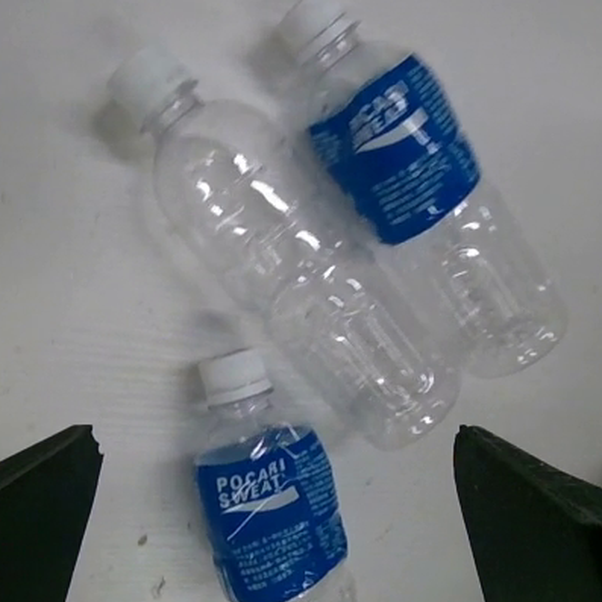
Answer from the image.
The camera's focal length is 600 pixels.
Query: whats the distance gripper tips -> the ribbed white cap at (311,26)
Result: ~7.8 in
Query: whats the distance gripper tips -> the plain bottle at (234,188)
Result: ~6.2 in
